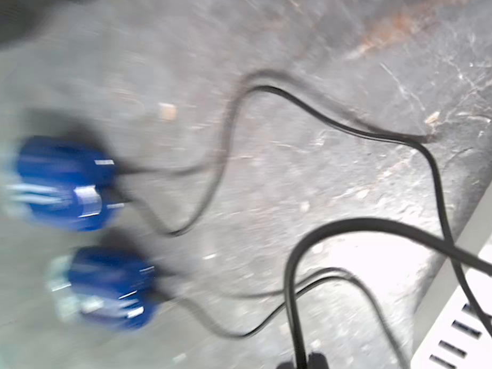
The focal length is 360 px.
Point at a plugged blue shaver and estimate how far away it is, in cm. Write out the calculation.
Pixel: (59, 175)
Edges: (50, 225), (69, 141)
Size in the image = sqrt((69 - 50)**2 + (225 - 141)**2) = 86 px
Actual size ~ 5.3 cm
Depth = focal length * actual size / size in the image = 360 * 5.3 / 86 = 22.2 cm
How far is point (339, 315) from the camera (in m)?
0.216
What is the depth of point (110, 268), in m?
0.240
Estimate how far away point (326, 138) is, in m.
0.179
